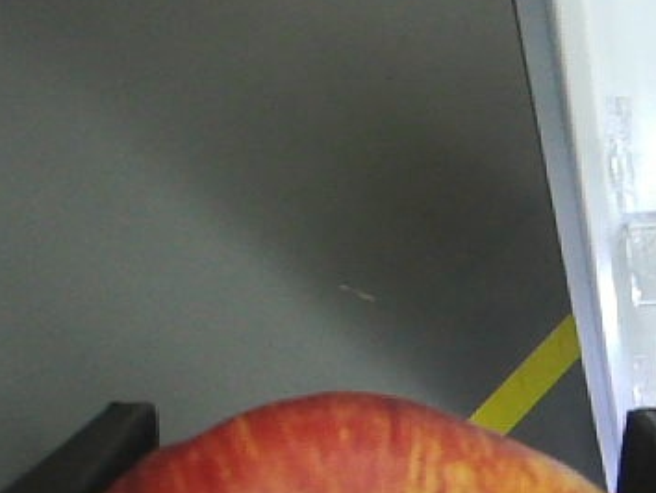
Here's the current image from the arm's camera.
- closest between point (180, 316) and point (334, 416): point (334, 416)
- farther from viewpoint point (642, 282) vs point (239, 301): point (239, 301)
- point (145, 312) observed depth (m): 1.52
- front-most of point (378, 327), point (36, 151): point (378, 327)
- line length point (145, 312) to point (180, 316) (m): 0.07
